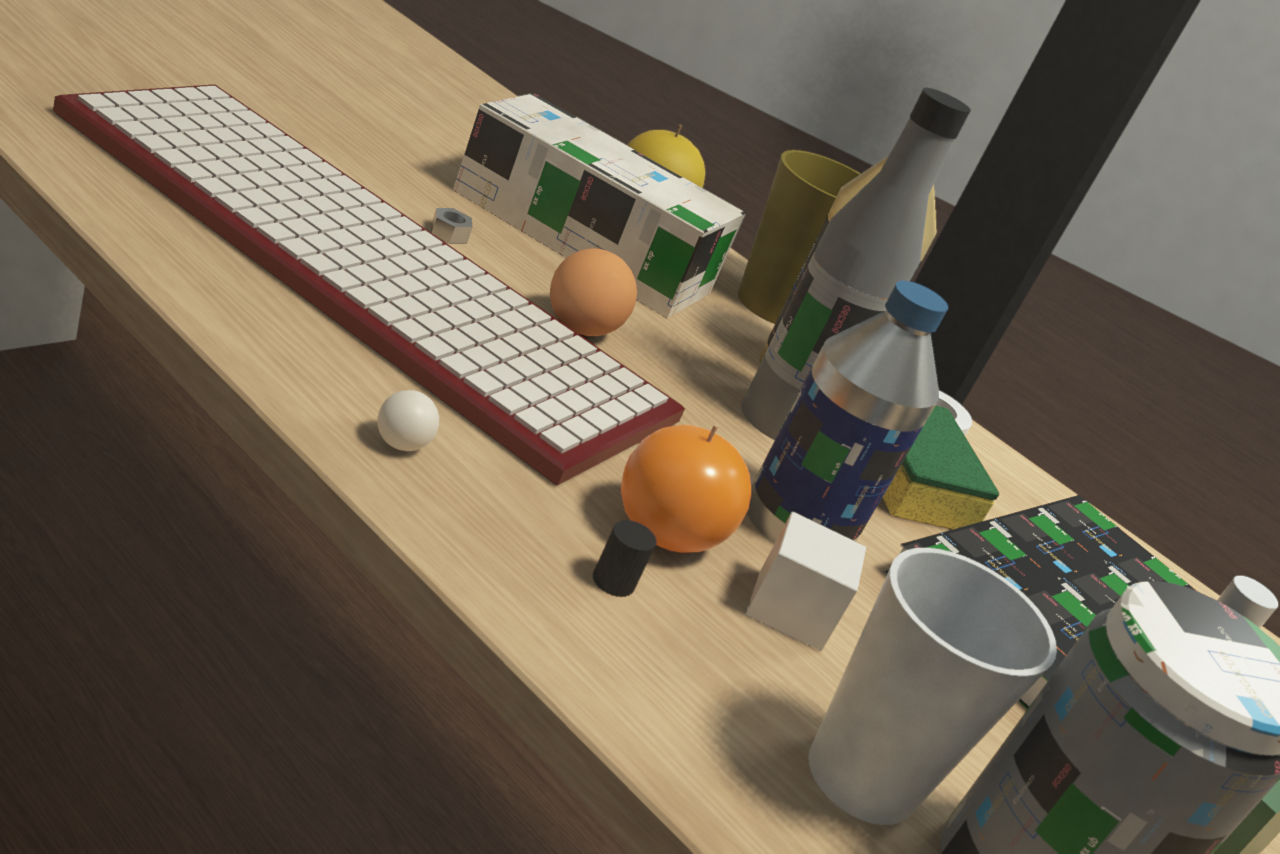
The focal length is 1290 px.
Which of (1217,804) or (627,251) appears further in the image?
(627,251)

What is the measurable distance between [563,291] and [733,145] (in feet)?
9.658

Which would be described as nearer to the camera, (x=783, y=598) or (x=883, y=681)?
(x=883, y=681)

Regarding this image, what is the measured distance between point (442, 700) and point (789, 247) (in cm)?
79.9

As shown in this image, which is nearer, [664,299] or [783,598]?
[783,598]

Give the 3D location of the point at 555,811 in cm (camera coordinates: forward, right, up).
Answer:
(143.4, -9.4, -42.7)

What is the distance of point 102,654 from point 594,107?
2421 millimetres

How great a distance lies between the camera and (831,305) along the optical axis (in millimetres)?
781

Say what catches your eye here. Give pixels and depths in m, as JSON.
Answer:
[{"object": "cap", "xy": [624, 558], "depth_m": 0.626}, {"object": "cup", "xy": [926, 684], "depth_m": 0.522}]

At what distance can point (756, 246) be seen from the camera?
38.21 inches

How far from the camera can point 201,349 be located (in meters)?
0.682

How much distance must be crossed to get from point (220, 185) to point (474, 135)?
0.207 meters

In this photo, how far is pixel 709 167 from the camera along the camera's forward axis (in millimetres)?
3428

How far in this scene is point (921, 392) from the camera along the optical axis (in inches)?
26.82

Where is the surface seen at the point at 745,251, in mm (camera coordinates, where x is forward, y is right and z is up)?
(3026, 247, 411)

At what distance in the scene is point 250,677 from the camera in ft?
4.702

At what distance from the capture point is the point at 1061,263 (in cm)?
388.0

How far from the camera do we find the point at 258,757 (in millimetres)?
1349
